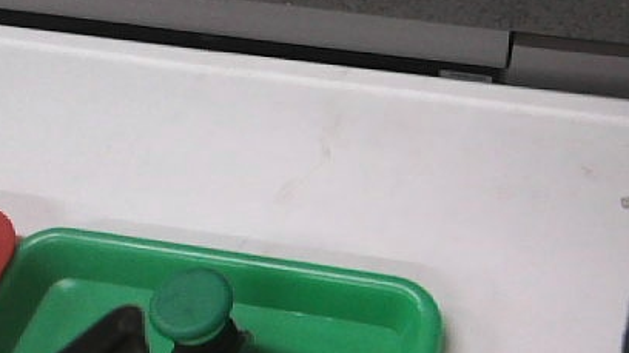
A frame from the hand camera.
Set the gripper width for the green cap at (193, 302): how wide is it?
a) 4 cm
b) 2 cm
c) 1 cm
a) 4 cm
